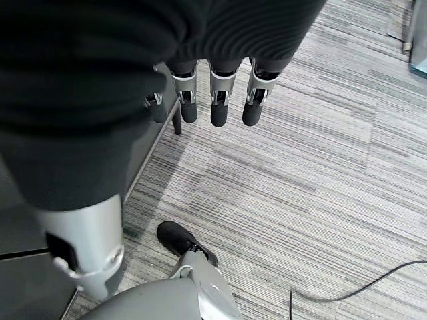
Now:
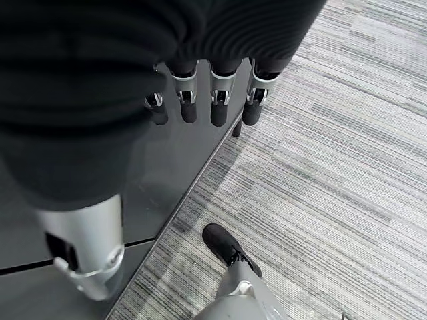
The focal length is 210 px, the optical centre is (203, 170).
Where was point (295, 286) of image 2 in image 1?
[248, 263]
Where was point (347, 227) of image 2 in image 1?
[284, 202]
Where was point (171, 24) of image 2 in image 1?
on the gripper
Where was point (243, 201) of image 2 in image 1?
[193, 195]
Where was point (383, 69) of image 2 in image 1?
[295, 65]
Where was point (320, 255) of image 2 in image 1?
[265, 230]
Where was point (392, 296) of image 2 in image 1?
[327, 254]
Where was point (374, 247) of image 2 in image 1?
[306, 214]
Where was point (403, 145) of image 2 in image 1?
[317, 127]
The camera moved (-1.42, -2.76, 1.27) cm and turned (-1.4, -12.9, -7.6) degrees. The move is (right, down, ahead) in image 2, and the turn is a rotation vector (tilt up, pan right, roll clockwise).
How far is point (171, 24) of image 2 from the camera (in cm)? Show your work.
Match in image 1: it moves with the camera, so can't triangulate
Estimated depth ≈ 5.3 cm
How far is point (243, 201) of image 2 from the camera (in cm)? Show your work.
Match in image 1: (193, 195)
Lens distortion: small
Corrected for the turn = (193, 195) rotated by (1.4, 12.9, 7.6) degrees = (238, 192)
Disparity in y = 192 - 201 = -9 px, too small to triangulate
Estimated depth ≈ 60.7 cm
